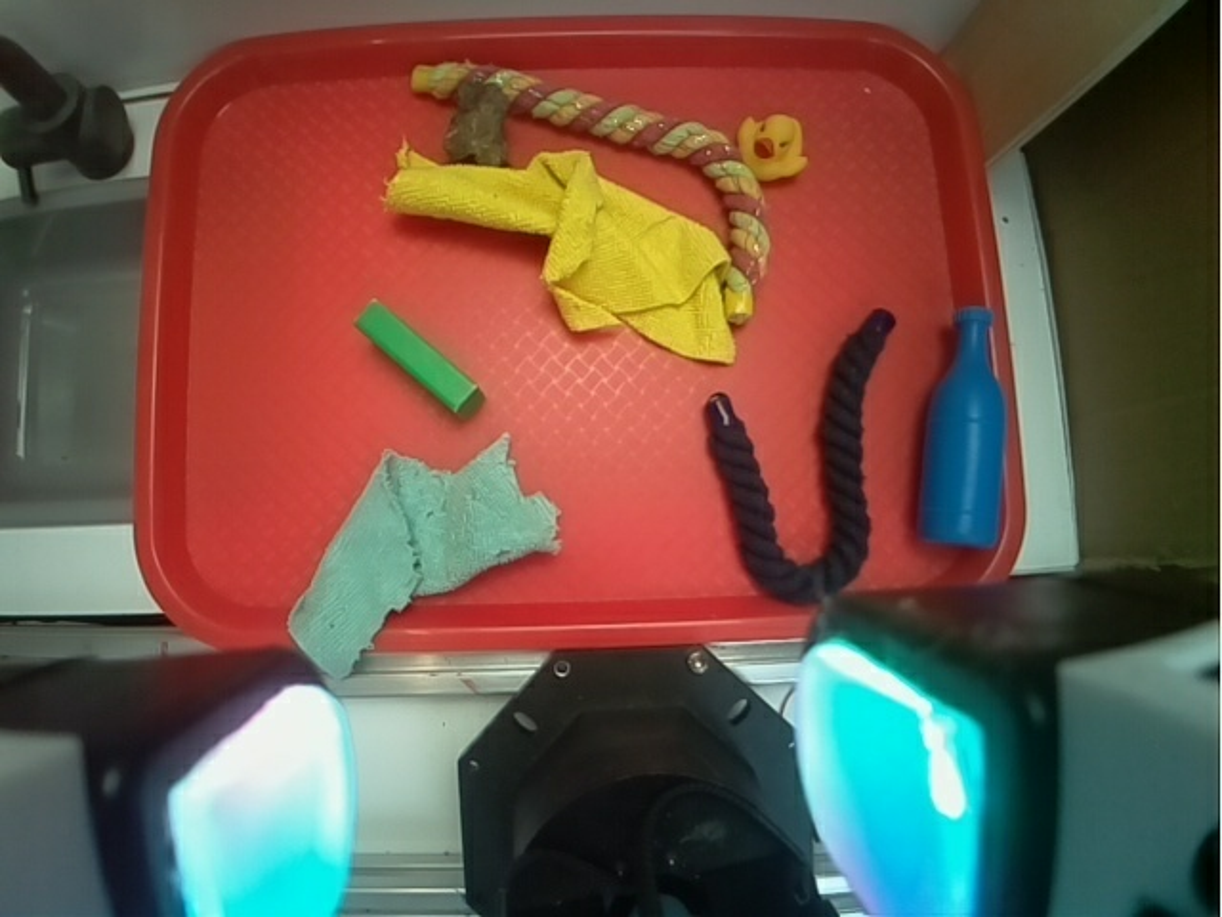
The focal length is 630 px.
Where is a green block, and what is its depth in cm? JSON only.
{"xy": [419, 360], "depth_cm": 27.8}
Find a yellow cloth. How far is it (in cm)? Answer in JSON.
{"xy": [590, 237], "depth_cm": 26.8}
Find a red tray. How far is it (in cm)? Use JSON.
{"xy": [210, 230], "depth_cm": 29.7}
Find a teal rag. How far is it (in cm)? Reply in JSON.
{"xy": [430, 545], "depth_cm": 27.8}
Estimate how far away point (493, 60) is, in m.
0.299
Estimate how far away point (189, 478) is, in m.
0.288
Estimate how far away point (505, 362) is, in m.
0.296
